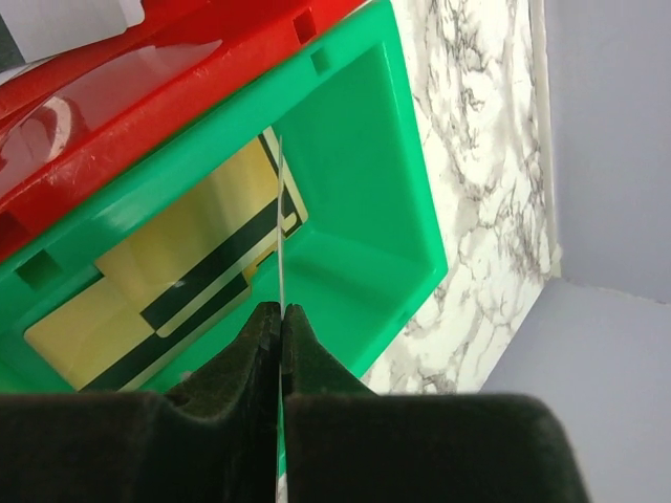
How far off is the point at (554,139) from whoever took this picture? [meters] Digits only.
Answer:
0.474
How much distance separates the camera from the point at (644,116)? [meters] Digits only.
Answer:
0.415
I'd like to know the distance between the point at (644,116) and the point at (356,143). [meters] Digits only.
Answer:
0.359
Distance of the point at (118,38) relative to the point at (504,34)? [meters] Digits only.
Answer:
0.299
